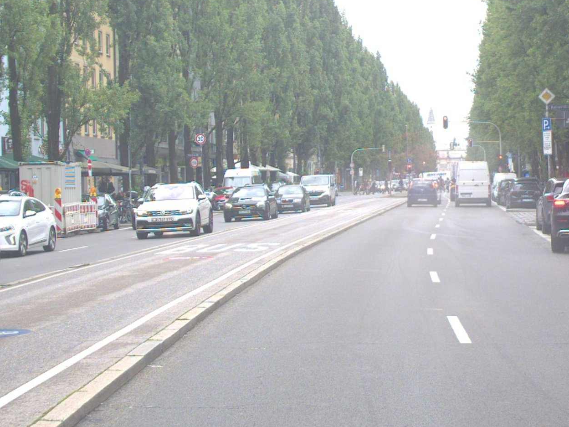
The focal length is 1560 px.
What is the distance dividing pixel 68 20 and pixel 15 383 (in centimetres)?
5667

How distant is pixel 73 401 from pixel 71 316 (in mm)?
6691

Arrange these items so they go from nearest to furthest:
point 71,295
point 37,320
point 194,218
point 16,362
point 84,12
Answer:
point 16,362
point 37,320
point 71,295
point 194,218
point 84,12

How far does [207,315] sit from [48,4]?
46.8 metres

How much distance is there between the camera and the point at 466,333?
50.6 ft

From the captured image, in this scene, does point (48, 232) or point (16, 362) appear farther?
point (48, 232)

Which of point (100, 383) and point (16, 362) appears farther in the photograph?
point (16, 362)

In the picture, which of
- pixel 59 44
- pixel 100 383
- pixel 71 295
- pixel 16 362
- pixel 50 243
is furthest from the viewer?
pixel 59 44

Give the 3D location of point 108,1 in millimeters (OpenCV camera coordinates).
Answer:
(-8385, -10017, 74463)

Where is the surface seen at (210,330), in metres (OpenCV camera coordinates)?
(-0.75, 1.18, 15.85)

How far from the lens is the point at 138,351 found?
13.1 meters

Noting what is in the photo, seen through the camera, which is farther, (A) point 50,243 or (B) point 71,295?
(A) point 50,243

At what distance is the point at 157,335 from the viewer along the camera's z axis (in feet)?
47.4

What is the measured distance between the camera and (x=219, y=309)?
17.5 metres

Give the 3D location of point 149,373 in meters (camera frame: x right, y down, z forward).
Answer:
(-1.05, 1.24, 12.22)

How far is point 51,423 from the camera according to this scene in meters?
9.33

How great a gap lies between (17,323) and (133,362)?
13.8 feet

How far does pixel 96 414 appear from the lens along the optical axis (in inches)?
392

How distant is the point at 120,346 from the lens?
13.8 metres

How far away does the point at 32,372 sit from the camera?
38.8 feet

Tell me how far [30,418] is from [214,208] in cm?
3743

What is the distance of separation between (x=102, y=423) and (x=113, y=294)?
10.0 meters

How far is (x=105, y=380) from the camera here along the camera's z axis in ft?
37.2
